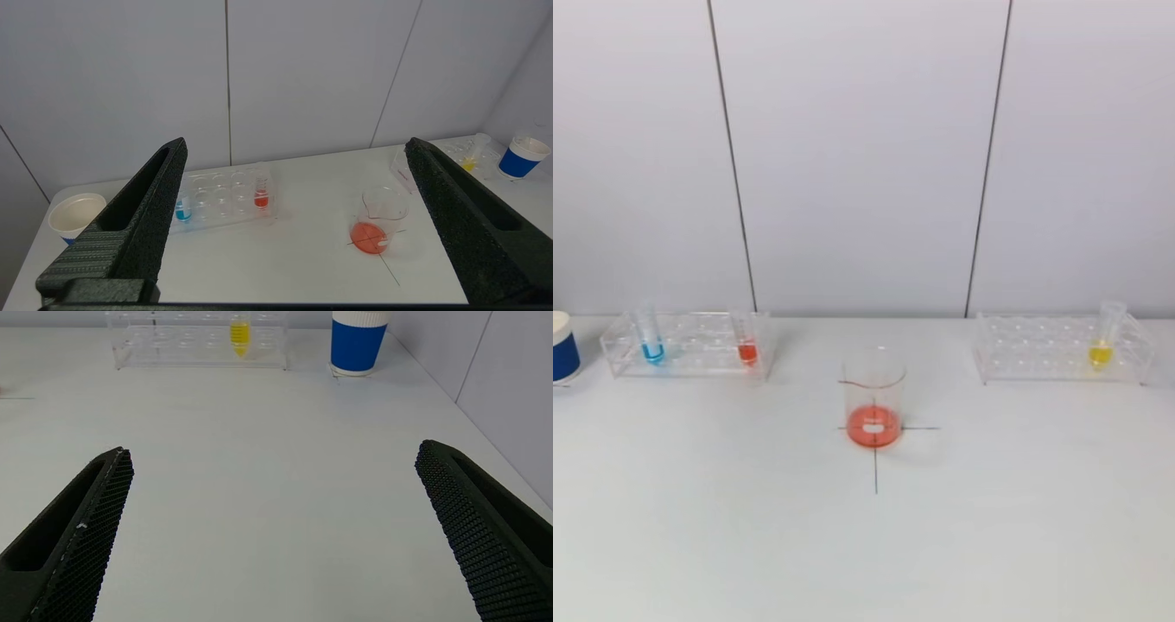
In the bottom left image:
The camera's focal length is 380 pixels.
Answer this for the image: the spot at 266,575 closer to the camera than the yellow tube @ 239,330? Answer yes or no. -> yes
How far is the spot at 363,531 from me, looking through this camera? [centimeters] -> Maybe 30 cm.
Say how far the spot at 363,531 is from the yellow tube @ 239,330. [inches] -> Somewhere around 13 in.
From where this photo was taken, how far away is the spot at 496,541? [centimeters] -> Roughly 9 cm from the viewpoint.
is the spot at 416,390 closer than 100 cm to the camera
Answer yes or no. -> yes
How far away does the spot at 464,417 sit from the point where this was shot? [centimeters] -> About 44 cm.
